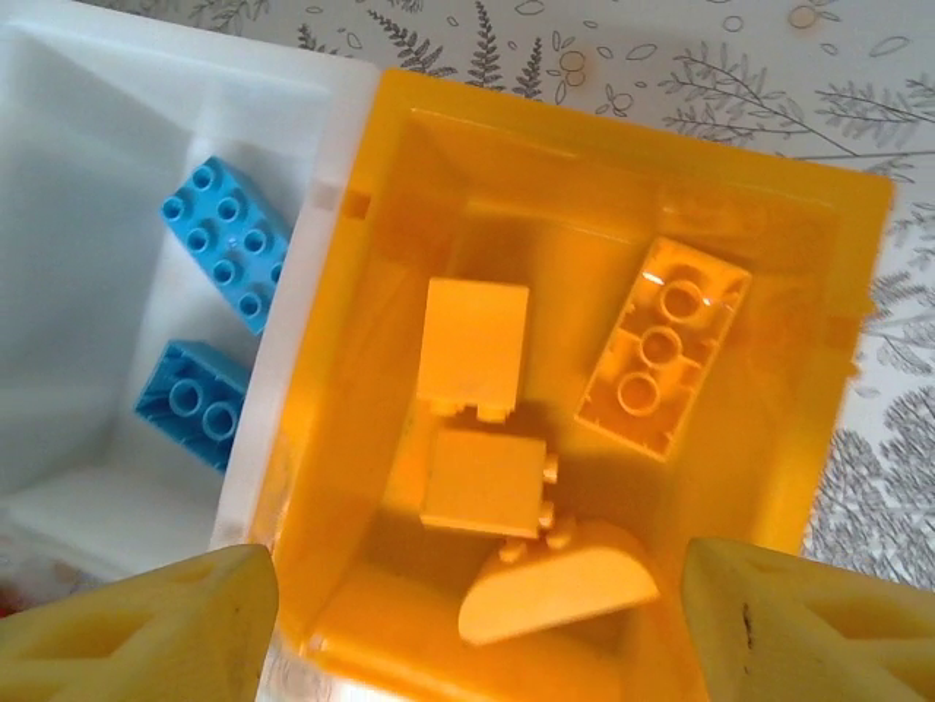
Gust hitting the orange plastic bin at (818, 220) on its outward-facing side: would it move right or left in the photo?
left
To hold on to the part of the orange plastic bin at (818, 220) with a single half-width crop, which side should I cut away, right or left?
left
